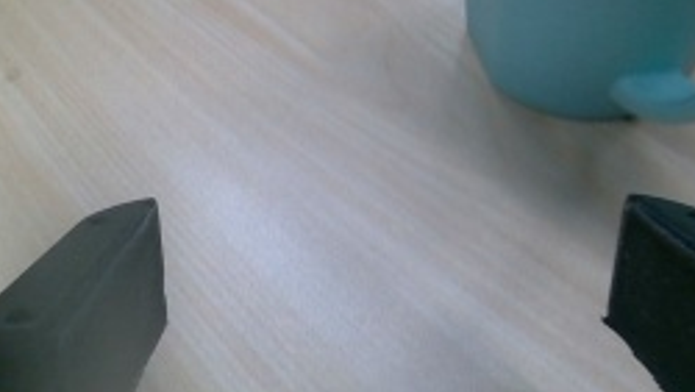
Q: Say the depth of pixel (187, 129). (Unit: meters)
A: I'd estimate 0.189 meters.
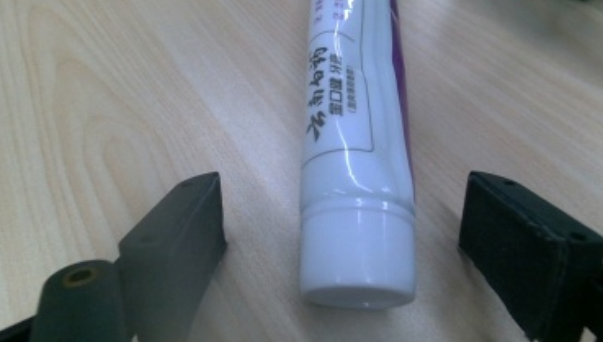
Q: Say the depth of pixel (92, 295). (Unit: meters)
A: I'd estimate 0.055 meters.
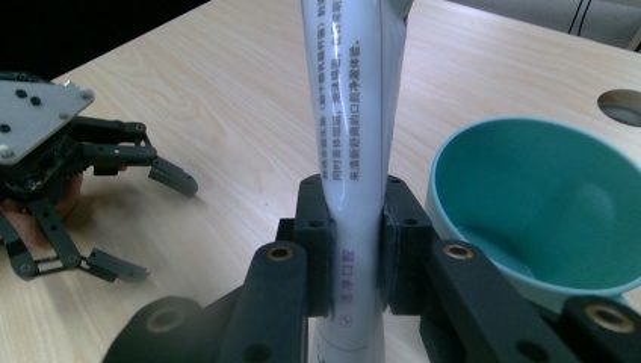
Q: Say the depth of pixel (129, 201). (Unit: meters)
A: I'd estimate 0.292 meters.
